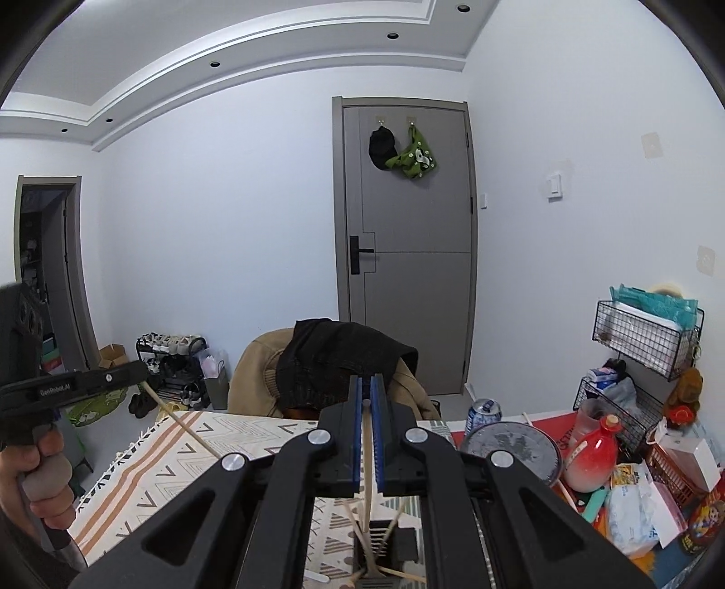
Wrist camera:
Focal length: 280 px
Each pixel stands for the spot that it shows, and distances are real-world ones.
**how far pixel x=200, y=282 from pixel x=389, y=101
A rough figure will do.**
A straight line from pixel x=200, y=282 to pixel x=389, y=101 would be 1.8 m long.

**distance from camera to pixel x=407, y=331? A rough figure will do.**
Measured from the camera, pixel x=407, y=331 is 1.8 m away.

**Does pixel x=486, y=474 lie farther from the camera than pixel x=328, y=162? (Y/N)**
N

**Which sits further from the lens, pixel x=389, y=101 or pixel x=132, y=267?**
Looking at pixel x=132, y=267 and pixel x=389, y=101, the one further back is pixel x=132, y=267.

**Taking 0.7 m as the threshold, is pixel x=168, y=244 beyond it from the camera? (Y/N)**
Y

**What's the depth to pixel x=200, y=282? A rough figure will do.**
From the lens, pixel x=200, y=282 is about 1.7 m away.

